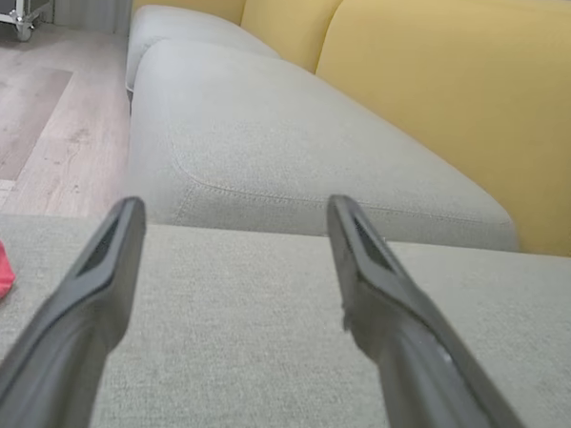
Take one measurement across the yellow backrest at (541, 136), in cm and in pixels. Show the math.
Actual size ≈ 42.4 cm
Edge pixels: (521, 240), (567, 2)
Apparent size = √((567 - 521)² + (240 - 2)²) = 242 px
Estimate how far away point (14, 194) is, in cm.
108.6
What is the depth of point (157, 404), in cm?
21.2
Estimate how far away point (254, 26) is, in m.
2.371
